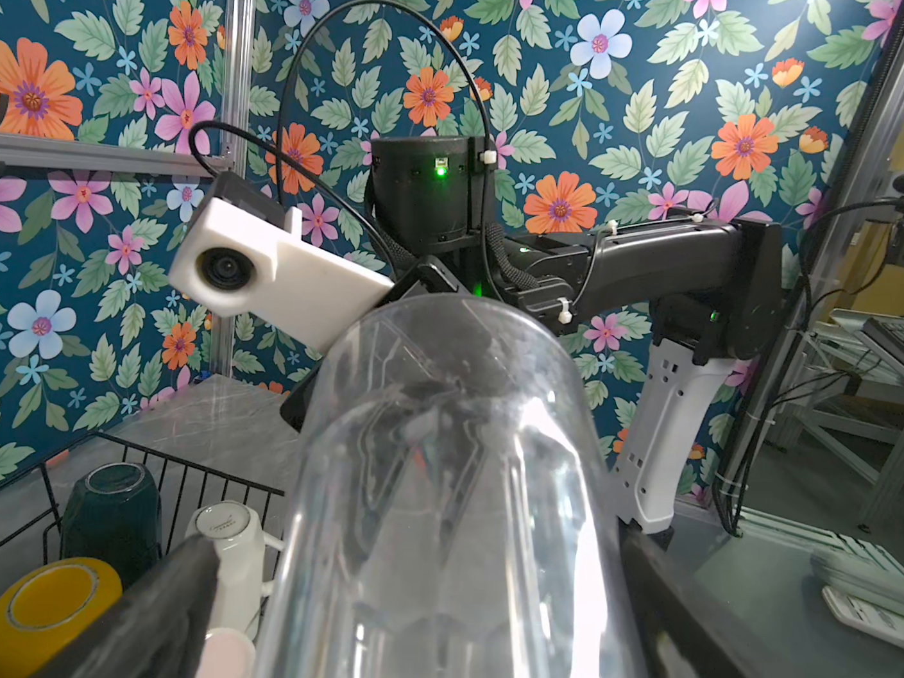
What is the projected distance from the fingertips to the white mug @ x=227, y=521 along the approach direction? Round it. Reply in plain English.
Along the gripper's pointing direction, the white mug @ x=227, y=521 lies ahead of the fingertips by 0.21 meters.
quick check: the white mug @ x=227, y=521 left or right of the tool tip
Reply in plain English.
Aligning the TCP with the white mug @ x=227, y=521 requires a shift to the left.
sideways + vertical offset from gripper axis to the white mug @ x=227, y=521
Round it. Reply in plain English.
The in-plane displacement from the gripper axis to the white mug @ x=227, y=521 amounts to 0.18 meters to the left and 0.25 meters down.
